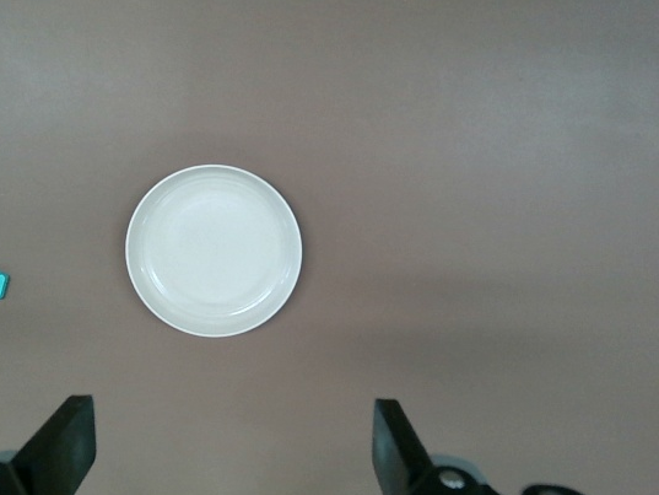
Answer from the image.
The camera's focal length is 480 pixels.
From the image, the width of the beige plate is estimated at 19.9 centimeters.
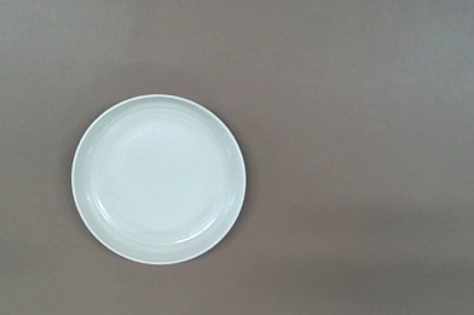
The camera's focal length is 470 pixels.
From the image, the width of the empty beige plate is estimated at 19.9 centimeters.
